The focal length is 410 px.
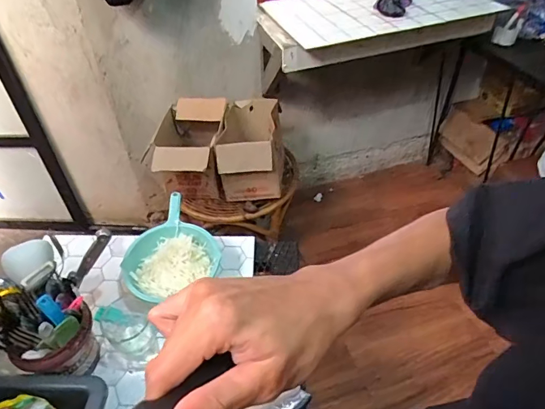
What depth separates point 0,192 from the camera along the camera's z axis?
1809mm

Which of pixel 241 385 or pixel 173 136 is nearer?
pixel 241 385

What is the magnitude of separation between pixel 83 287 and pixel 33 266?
0.247 m

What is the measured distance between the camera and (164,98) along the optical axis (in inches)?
62.71

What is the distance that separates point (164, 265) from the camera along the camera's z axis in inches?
31.12

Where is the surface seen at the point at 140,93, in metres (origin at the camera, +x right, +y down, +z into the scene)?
(-0.510, -0.427, 1.542)

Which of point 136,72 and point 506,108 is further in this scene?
point 506,108

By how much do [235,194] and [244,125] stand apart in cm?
30.3

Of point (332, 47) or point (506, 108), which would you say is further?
point (506, 108)

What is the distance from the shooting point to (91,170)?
5.748ft

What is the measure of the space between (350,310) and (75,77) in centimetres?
150.7

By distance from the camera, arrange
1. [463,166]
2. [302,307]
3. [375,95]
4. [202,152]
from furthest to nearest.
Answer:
[463,166] > [375,95] > [202,152] > [302,307]

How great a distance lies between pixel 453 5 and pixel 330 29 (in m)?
0.482

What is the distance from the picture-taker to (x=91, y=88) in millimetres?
1476

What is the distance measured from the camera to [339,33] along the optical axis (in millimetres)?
1363

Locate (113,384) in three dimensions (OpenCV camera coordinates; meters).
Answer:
(-0.279, 0.316, 0.701)

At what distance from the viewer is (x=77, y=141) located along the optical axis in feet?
5.371

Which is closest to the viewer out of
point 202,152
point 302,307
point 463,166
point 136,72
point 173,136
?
point 302,307

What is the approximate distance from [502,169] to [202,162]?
1.166 meters

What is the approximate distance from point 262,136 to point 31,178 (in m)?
1.055

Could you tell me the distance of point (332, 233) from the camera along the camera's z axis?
2.074m

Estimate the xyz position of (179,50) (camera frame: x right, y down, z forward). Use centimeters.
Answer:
(-35.7, -58.6, 154.0)

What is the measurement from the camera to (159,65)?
1.500 m
